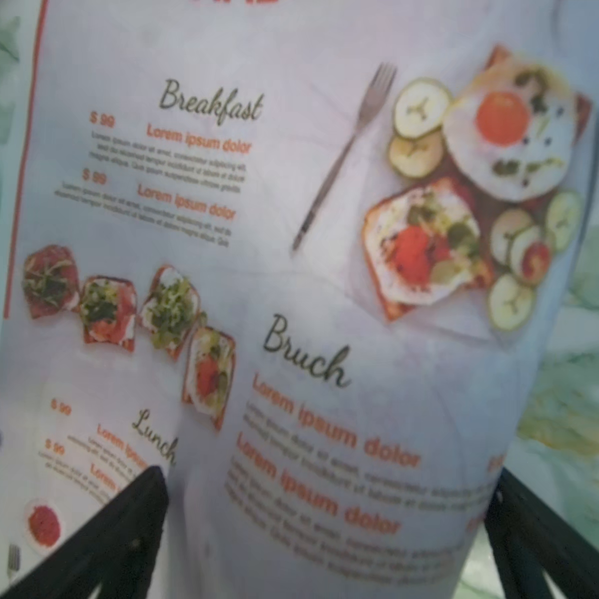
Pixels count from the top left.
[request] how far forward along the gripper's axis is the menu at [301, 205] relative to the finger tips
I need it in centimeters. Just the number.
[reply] 2.9
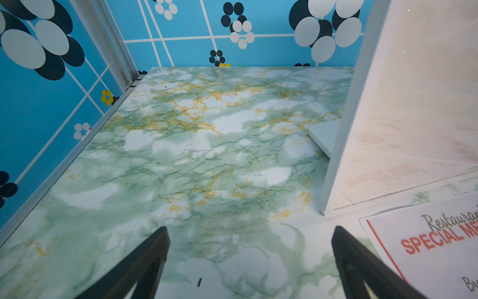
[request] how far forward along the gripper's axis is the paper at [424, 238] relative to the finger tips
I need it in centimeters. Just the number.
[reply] 4.5
